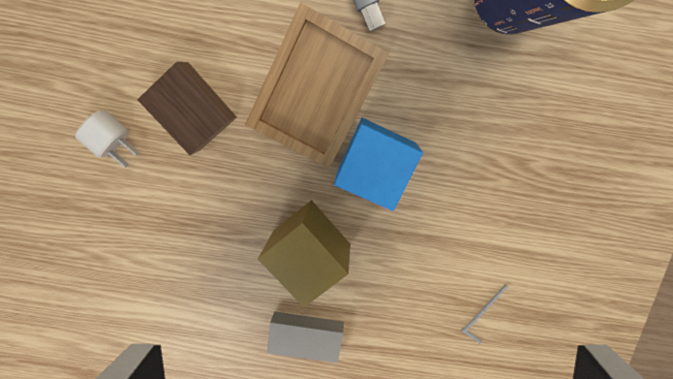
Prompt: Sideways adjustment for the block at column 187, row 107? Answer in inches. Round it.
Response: Looks like 5in left.

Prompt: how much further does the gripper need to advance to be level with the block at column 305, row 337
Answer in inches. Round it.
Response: Approximately 9in.

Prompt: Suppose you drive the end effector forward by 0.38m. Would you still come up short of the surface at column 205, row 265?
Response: no

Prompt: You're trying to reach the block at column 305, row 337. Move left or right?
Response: Hmm, left.

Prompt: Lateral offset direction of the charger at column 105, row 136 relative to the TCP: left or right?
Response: Left, I think.

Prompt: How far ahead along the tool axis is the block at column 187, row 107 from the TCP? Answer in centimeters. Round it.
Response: It's 22cm.

